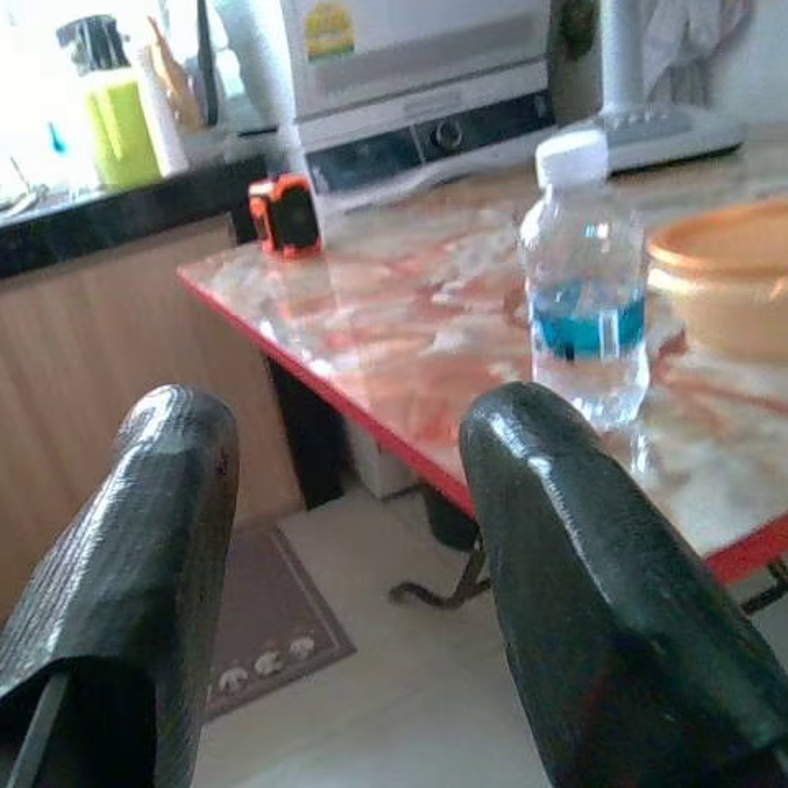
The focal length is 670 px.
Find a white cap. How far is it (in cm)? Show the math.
Position in the image: (573, 156)
Edge pixels: (537, 163), (607, 154)
Size in the image = √((607 − 537)² + (163 − 154)²) = 71 px
Physical size ≈ 2.8 cm
Distance = focal length × physical size / size in the image = 670 × 2.8 / 71 = 26.4 cm
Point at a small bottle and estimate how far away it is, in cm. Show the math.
Position in the image: (585, 263)
Edge pixels: (569, 133), (601, 430)
Size in the image = √((601 − 569)² + (430 − 133)²) = 299 px
Physical size ≈ 13.7 cm
Distance = focal length × physical size / size in the image = 670 × 13.7 / 299 = 30.7 cm
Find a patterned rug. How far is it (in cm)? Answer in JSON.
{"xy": [281, 632], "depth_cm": 120.3}
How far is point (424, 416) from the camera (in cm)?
37.4
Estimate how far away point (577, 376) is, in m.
0.310
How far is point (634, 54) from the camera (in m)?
0.897
